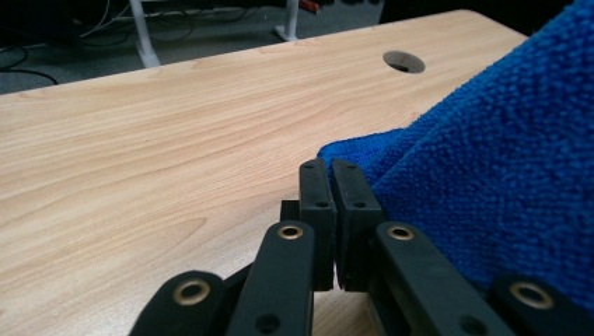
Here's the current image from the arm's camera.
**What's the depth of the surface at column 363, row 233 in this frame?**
Estimated at 3.0 in.

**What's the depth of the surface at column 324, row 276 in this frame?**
Estimated at 3.2 in.

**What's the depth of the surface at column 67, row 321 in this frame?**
Estimated at 5.5 in.

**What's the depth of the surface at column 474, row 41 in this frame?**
Estimated at 16.4 in.

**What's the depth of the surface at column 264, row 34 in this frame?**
Estimated at 68.1 in.

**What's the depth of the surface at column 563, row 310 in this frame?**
Estimated at 2.0 in.

